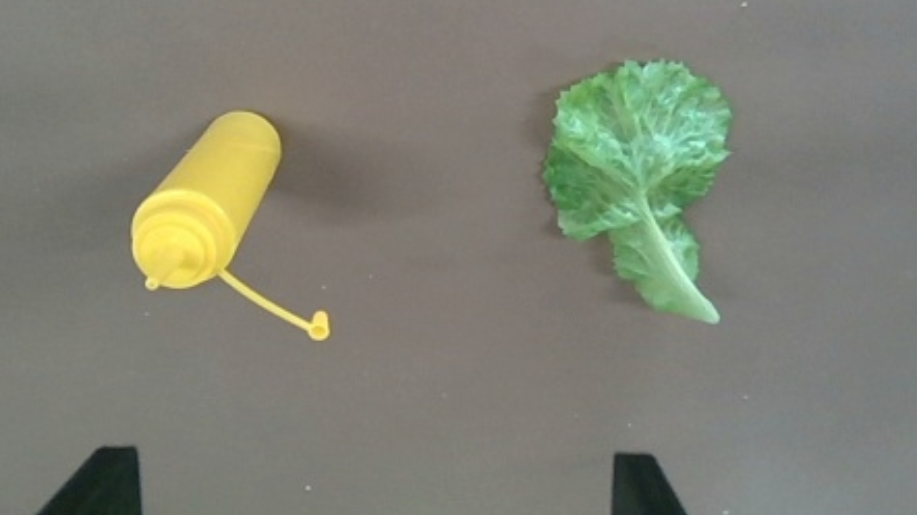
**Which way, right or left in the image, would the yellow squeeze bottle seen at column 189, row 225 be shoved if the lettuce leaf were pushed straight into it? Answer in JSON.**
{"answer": "left"}

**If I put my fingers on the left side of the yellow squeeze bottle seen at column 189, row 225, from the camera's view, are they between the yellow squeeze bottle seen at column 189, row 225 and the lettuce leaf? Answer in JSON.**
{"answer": "no"}

